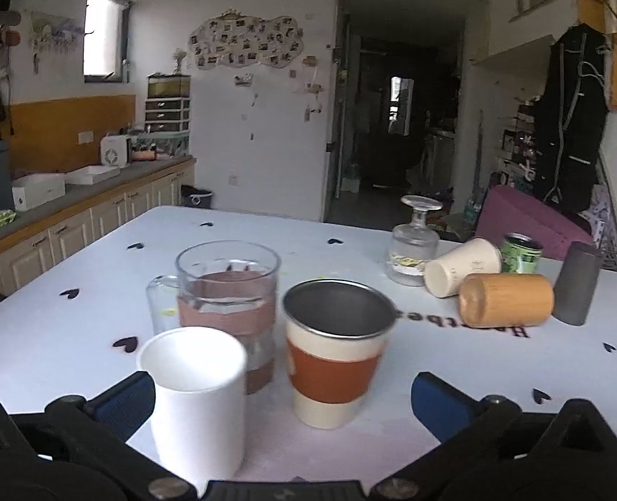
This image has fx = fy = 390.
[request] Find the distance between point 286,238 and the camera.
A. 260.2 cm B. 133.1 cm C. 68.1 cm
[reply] C
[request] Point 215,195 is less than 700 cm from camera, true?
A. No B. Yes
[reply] B
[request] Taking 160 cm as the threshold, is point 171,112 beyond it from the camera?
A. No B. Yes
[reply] B
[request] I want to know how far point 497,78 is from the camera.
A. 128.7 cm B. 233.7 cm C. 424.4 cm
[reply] B
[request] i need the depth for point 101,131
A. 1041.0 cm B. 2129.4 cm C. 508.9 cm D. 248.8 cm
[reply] D
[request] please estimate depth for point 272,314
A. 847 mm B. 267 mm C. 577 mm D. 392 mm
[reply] B
